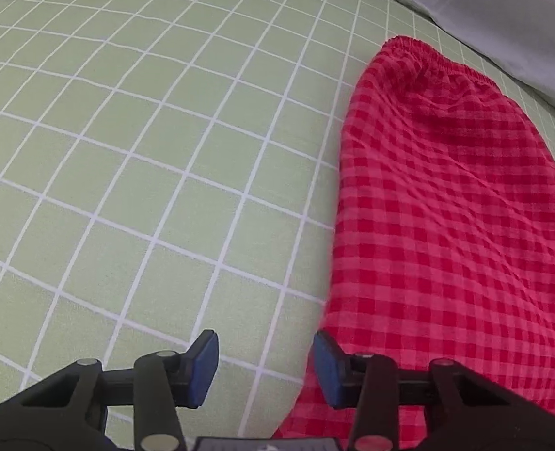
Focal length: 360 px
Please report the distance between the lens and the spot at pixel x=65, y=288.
6.6in
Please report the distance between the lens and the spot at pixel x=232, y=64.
10.5in
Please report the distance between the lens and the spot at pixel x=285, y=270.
8.1in
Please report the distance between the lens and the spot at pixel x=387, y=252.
7.6in
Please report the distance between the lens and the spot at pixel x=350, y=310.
6.8in
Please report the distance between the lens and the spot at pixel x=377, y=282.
7.2in
